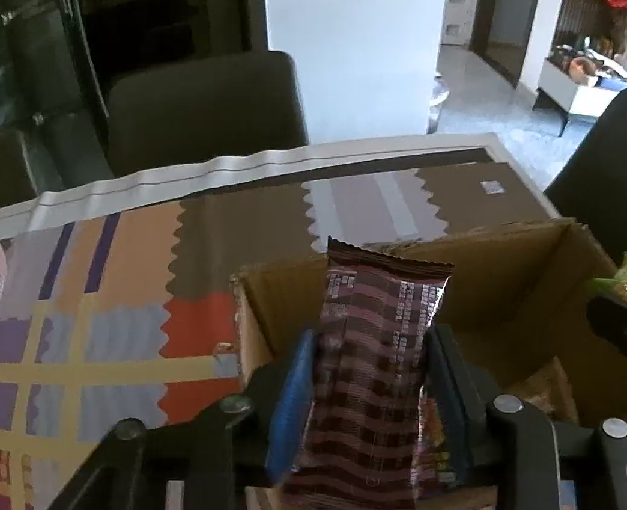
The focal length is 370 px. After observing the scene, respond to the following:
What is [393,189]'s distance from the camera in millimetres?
468

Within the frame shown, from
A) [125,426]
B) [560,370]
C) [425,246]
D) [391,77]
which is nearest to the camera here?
[125,426]

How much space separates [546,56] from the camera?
5.872 ft

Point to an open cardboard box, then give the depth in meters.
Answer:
(502,278), 0.246 meters

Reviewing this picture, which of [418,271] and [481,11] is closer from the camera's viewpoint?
[418,271]

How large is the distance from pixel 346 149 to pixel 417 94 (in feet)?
3.021

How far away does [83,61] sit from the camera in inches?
42.67

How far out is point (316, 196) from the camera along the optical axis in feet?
1.533

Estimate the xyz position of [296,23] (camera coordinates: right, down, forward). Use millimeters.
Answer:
(-79, -741, 1025)

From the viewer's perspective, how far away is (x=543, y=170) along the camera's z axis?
5.336 ft

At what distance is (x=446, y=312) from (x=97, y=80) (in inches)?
62.90

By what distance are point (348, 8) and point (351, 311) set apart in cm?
119.4

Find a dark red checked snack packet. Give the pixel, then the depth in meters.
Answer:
(376, 362), 0.111 meters

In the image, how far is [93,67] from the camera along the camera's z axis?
3.821ft

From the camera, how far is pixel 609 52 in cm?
154.0

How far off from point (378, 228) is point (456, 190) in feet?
0.424

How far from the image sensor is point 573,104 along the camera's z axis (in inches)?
63.39

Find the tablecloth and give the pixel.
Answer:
(76,314)

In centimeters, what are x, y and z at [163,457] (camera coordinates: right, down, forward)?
(-3.5, 4.4, 6.9)

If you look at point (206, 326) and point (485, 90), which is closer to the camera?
point (206, 326)
